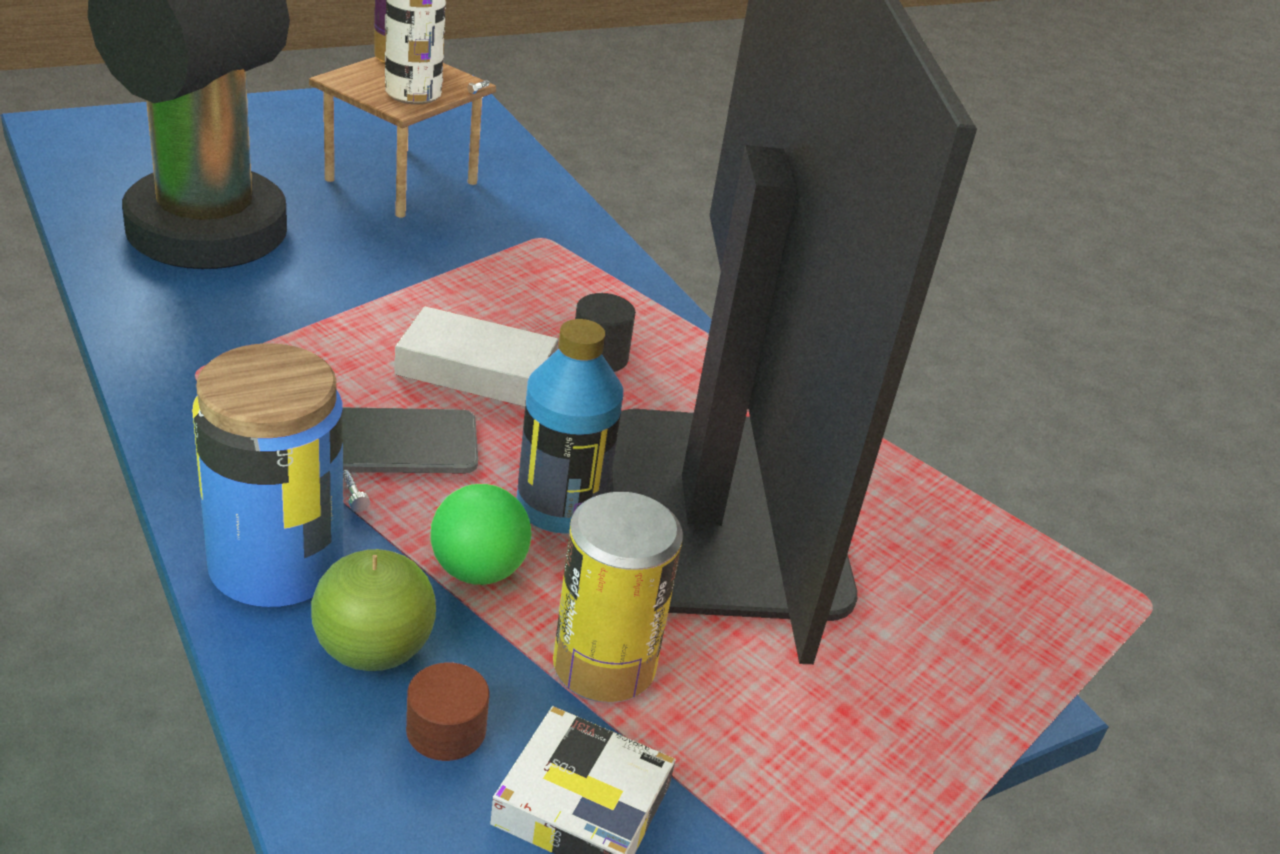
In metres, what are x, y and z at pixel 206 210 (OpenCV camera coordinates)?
(-0.378, -0.189, 1.139)

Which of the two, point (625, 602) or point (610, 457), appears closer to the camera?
point (625, 602)

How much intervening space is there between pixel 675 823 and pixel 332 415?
31.3cm

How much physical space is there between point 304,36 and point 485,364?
267.9 cm

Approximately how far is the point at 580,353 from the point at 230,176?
17.82 inches

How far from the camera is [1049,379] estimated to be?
261.1cm

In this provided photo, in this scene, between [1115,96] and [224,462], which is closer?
[224,462]

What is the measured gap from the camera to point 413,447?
38.22 inches

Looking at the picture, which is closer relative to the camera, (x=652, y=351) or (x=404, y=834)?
(x=404, y=834)

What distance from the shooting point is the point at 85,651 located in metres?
1.750

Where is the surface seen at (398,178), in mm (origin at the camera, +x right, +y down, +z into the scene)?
(-229, -236, 1238)

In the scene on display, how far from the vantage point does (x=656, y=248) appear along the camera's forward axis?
2829 mm

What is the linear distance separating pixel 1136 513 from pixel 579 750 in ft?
5.889

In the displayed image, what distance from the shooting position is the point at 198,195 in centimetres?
112.8

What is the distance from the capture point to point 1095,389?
260.4cm

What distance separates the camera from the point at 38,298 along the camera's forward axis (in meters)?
2.382

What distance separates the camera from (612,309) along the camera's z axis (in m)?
1.081

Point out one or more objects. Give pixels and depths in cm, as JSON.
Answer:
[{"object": "bolt", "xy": [357, 497], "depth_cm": 91.0}, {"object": "jar", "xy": [270, 472], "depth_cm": 76.6}]
